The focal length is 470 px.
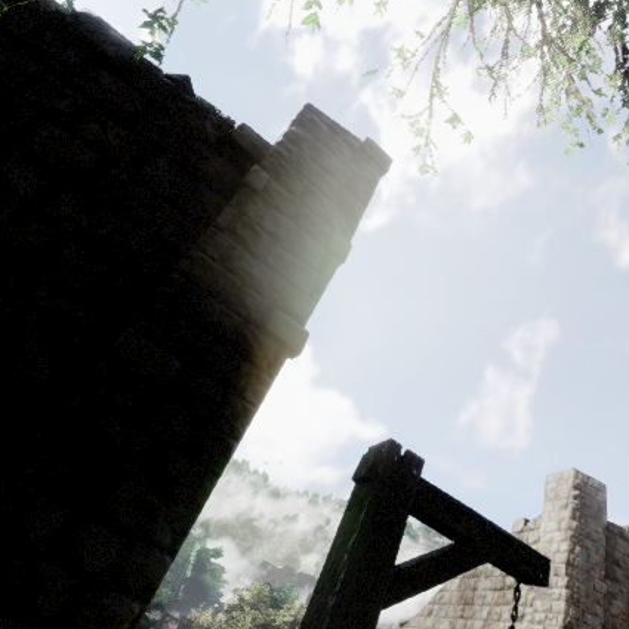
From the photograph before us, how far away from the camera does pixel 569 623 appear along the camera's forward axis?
38.7 ft

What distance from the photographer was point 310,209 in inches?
213

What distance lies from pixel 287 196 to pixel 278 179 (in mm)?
207

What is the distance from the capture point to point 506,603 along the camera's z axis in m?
14.5

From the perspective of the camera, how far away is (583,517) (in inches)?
533

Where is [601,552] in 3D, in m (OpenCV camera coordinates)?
(8.54, 7.07, 13.11)

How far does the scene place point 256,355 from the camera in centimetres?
441

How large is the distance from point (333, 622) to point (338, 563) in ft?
1.01

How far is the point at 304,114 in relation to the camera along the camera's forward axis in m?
5.98

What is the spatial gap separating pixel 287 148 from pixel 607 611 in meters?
15.4

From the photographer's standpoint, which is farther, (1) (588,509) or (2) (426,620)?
(2) (426,620)

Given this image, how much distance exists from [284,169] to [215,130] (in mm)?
971

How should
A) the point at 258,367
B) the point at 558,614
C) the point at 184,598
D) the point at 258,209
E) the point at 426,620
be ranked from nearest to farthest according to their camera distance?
the point at 258,367
the point at 258,209
the point at 558,614
the point at 426,620
the point at 184,598

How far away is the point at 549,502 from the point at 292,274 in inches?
554

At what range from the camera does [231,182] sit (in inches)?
218

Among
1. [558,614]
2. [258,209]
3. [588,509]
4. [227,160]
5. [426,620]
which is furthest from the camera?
[426,620]

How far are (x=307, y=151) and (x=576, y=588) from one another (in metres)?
13.8

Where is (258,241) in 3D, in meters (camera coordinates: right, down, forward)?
(-0.55, -0.73, 4.90)

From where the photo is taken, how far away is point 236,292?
14.9 feet

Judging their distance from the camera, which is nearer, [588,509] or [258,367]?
[258,367]

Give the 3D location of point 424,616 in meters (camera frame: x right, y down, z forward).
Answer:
(4.56, 12.53, 18.62)

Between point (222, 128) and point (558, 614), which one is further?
point (558, 614)

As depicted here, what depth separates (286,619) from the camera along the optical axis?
24313 mm
